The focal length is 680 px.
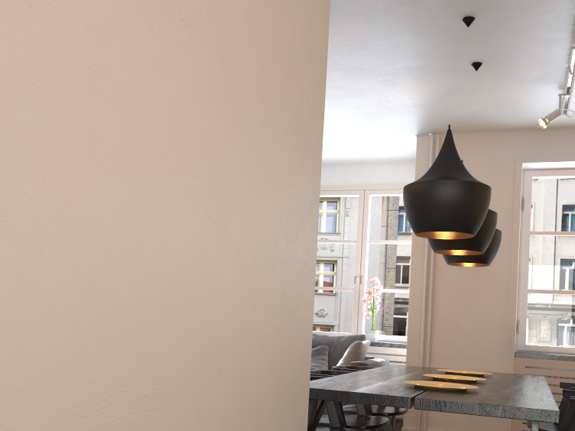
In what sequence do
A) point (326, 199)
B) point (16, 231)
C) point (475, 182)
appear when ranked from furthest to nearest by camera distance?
point (326, 199) → point (475, 182) → point (16, 231)

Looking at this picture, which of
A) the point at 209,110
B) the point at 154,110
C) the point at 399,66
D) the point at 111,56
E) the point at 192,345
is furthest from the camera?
the point at 399,66

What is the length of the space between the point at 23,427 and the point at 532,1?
3.95 metres

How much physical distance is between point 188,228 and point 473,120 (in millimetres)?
5529

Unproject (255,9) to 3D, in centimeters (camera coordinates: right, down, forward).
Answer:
(-5, -30, 103)

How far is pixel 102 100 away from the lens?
2.16 feet

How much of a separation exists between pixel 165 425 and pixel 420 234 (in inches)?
109

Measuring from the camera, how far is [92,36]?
2.12ft

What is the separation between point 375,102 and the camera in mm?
5668

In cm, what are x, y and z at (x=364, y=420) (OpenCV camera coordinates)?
(45, 119, 386)

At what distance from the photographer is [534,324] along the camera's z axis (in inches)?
2092

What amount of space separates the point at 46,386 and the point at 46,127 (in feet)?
0.73

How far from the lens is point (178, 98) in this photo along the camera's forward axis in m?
0.80

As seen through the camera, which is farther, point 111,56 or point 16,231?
point 111,56

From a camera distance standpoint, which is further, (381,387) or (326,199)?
(326,199)

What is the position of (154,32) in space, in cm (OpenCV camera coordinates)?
(-14, -20, 75)

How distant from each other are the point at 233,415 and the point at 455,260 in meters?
3.74

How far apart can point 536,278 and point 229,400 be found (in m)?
56.8

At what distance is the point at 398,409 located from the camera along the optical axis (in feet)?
14.7

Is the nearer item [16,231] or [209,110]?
[16,231]

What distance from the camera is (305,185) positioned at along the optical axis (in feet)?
4.10

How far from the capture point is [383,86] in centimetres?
531

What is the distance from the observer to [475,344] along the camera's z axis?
601 cm
